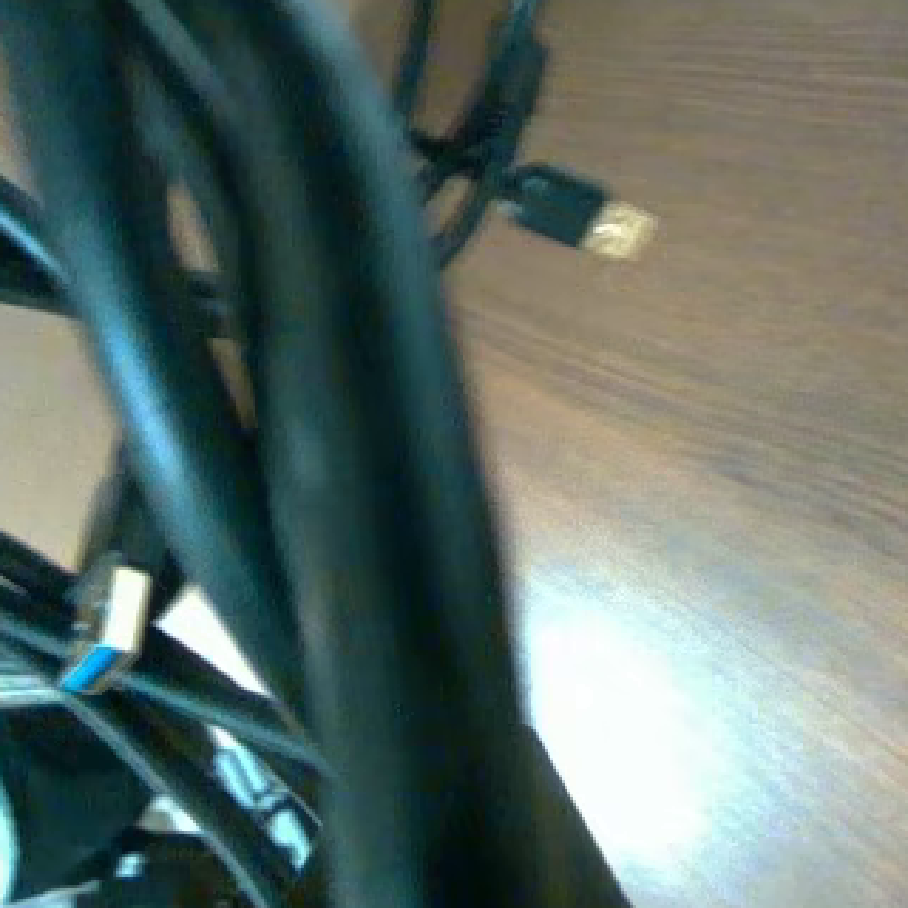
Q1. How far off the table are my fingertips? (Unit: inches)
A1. I'd estimate 11.0 inches.

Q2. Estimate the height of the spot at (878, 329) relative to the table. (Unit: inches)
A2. Its height is 0.0 inches.

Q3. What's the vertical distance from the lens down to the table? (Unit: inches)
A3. The camera is at 13.6 inches.

